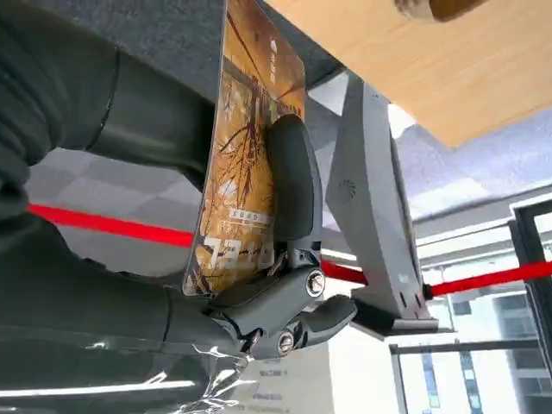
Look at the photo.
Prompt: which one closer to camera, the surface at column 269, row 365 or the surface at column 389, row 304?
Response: surface at column 389, row 304

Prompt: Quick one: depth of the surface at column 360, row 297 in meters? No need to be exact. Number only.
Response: 1.2

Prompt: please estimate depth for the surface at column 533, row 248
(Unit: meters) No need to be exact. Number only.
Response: 3.1

